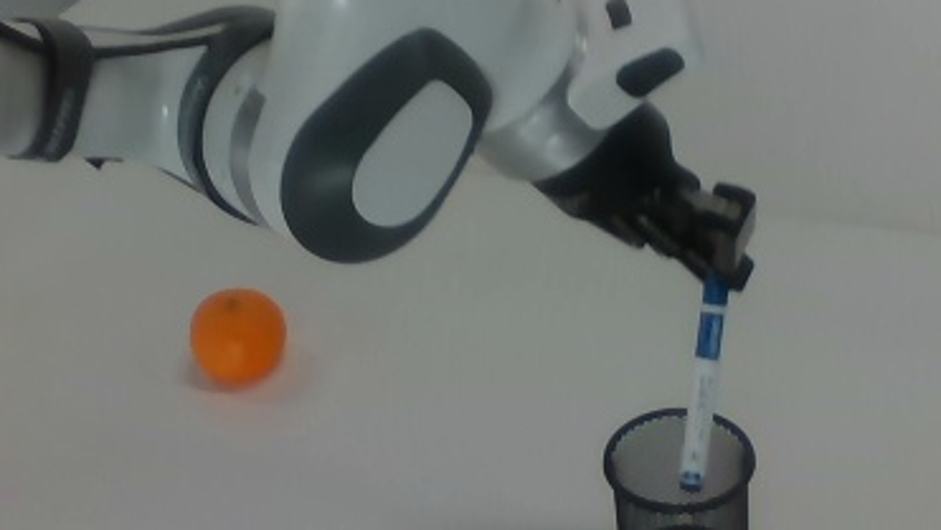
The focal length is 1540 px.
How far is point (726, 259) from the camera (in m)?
0.84
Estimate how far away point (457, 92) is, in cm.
68.0
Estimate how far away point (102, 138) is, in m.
0.73
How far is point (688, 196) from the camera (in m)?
0.81
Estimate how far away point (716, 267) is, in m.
0.87
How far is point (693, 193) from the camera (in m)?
0.81
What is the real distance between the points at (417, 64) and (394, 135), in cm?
3.3
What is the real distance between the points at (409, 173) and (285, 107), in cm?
6.2
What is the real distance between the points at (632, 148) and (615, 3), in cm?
7.5
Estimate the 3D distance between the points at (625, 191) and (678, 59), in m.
0.08
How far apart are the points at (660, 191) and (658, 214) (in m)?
0.03
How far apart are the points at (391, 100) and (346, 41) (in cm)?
3.2
